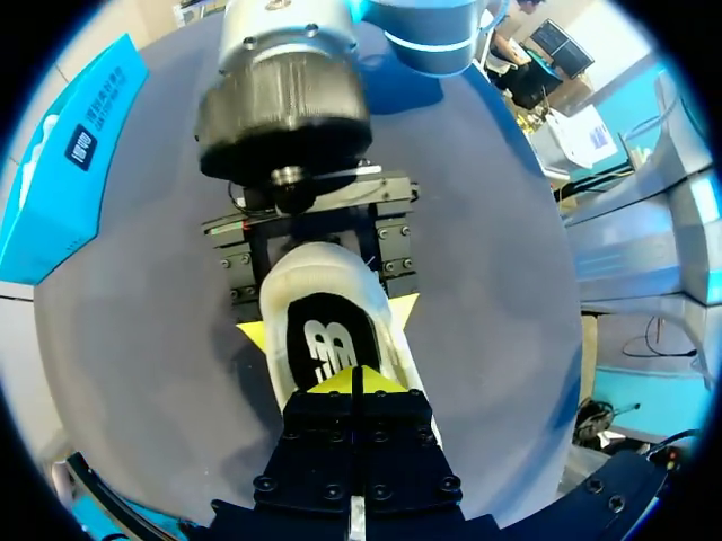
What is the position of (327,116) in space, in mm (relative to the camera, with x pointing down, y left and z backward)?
(-49, 10, -61)

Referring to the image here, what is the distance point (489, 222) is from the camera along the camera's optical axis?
0.232 m

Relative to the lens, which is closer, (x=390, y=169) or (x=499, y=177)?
(x=390, y=169)

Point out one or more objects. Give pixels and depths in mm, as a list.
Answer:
- black insole (328, 331): 143 mm

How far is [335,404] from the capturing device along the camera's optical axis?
81mm

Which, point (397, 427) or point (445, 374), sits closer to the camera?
point (397, 427)

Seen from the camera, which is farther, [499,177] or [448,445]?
[499,177]

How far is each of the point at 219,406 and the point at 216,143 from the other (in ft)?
0.691

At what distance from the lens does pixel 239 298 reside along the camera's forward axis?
136mm

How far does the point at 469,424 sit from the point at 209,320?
27.9cm

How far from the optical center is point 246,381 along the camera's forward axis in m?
0.174

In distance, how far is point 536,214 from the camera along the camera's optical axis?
0.820 feet

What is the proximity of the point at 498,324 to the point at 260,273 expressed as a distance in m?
0.230

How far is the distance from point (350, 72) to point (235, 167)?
0.181 feet

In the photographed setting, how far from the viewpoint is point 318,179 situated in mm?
117

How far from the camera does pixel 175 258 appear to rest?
0.175 metres

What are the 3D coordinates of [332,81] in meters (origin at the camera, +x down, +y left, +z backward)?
(-0.065, 0.009, -0.060)

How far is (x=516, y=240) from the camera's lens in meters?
0.236
